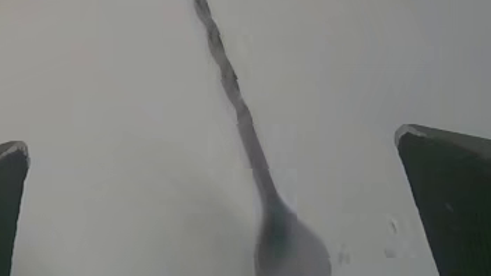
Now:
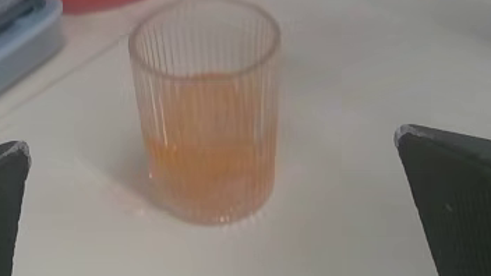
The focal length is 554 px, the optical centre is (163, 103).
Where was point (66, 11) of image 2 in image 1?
out of view
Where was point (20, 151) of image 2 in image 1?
on the gripper
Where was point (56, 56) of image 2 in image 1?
out of view
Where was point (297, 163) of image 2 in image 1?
out of view
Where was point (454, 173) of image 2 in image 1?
on the gripper
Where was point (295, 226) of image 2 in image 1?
out of view
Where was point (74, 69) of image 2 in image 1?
out of view
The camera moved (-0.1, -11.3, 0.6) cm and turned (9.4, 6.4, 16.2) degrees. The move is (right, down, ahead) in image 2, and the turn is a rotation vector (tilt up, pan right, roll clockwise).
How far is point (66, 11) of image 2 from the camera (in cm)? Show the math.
Same point in image 1: out of view, so can't triangulate
Depth by eye ≈ 45.6 cm
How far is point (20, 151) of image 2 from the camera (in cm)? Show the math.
Same point in image 1: it moves with the camera, so can't triangulate
Depth by eye ≈ 9.9 cm
